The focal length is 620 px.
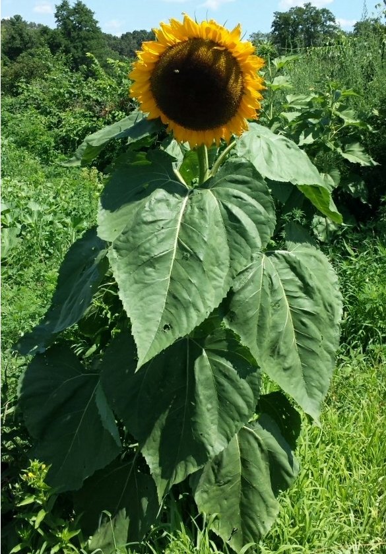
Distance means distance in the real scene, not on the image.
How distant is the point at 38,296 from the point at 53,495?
2216 mm

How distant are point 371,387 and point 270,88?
2450 mm

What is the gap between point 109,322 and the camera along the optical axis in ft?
8.27

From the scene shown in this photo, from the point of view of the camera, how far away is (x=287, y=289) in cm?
199

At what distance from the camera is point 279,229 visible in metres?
4.32

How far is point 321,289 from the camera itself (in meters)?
2.04

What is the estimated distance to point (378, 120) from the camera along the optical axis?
5.09 meters

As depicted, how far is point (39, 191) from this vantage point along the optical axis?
639 cm

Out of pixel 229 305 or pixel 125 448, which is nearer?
pixel 229 305

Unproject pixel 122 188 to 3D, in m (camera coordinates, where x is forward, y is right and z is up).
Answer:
(1.87, -0.21, 0.27)

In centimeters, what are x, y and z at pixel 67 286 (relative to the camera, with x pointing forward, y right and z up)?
(212, -43, -3)

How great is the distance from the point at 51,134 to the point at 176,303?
9.60 meters

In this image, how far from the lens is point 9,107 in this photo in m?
13.6

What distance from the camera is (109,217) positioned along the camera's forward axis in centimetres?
181

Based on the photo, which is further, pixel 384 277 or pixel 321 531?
pixel 384 277

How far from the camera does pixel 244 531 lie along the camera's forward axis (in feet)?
6.88

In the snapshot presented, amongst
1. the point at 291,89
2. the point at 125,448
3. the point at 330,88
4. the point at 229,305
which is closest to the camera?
the point at 229,305

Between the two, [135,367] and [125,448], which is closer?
[135,367]

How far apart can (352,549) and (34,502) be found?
3.67 ft

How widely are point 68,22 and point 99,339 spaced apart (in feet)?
168

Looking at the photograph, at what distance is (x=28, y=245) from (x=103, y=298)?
2.51m

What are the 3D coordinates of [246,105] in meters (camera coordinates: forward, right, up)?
(1.85, 0.16, 0.52)

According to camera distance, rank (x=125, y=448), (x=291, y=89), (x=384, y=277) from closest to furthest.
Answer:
1. (x=125, y=448)
2. (x=384, y=277)
3. (x=291, y=89)
